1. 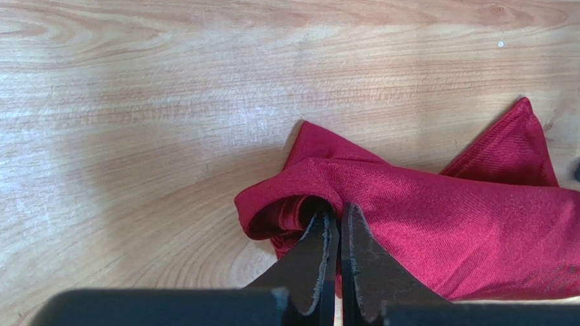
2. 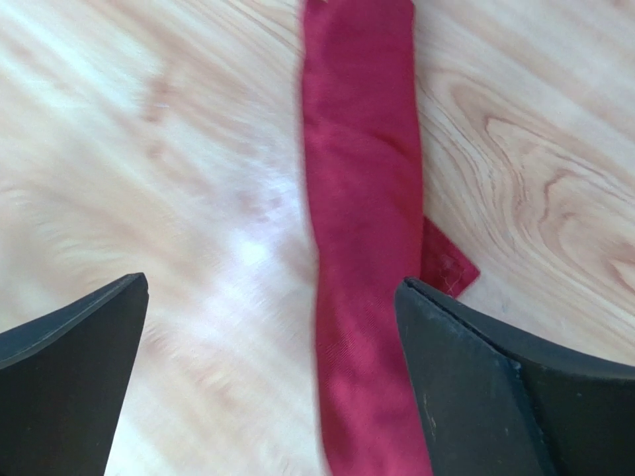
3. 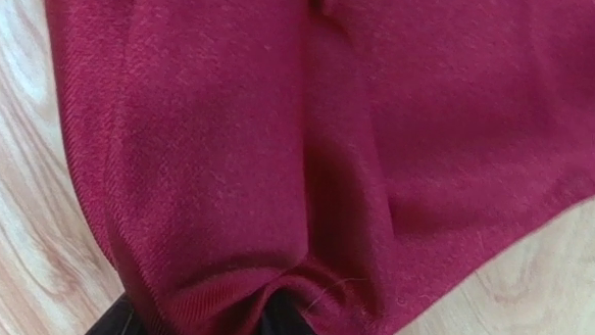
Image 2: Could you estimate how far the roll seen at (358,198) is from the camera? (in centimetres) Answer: That's 21.3 centimeters.
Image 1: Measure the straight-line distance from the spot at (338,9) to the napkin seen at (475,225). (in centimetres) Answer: That's roughly 9.9 centimeters.
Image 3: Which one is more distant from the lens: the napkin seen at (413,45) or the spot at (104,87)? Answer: the napkin seen at (413,45)
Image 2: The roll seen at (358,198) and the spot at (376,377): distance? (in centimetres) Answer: The distance is about 9.1 centimeters.
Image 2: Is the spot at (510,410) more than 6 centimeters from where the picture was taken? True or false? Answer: true
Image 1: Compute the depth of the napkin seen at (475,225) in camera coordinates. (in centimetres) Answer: About 15.8 centimeters from the camera.
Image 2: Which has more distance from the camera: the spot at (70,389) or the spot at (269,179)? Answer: The spot at (269,179), it's more distant.
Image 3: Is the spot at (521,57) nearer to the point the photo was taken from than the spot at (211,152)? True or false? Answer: false
